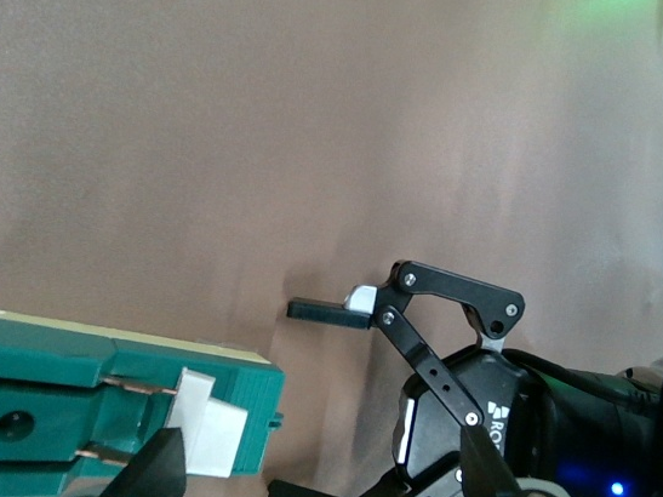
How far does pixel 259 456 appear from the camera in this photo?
0.19 metres

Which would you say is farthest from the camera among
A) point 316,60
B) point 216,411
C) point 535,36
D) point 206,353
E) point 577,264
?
point 577,264

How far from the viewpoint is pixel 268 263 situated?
0.22m

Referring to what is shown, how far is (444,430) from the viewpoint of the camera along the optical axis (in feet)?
0.64

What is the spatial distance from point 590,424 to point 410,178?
151 mm

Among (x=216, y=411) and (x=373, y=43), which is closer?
(x=216, y=411)

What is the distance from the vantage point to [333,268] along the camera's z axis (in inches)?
9.38

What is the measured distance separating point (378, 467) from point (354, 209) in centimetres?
14.8

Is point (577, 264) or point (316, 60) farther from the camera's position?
point (577, 264)

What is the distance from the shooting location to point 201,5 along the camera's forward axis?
0.20 metres

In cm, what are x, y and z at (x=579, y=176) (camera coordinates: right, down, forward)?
(19.6, -5.7, 36.1)

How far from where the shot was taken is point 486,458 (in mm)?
122

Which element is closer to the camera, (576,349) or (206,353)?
(206,353)

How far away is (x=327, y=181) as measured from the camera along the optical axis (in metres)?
0.23

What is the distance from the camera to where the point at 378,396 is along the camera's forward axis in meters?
0.26

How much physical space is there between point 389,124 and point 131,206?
13.8 centimetres

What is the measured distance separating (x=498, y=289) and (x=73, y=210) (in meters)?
0.17

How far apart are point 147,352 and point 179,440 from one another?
0.105ft

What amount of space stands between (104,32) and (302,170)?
0.309 feet

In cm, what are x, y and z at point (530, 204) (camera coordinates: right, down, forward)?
(14.1, -3.1, 32.7)

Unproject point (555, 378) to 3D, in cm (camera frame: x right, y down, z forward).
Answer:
(9.0, 5.2, 18.2)

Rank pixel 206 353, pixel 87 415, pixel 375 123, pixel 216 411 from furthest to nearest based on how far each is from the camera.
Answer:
pixel 375 123 > pixel 206 353 > pixel 216 411 > pixel 87 415

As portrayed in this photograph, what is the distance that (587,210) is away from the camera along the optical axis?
370mm
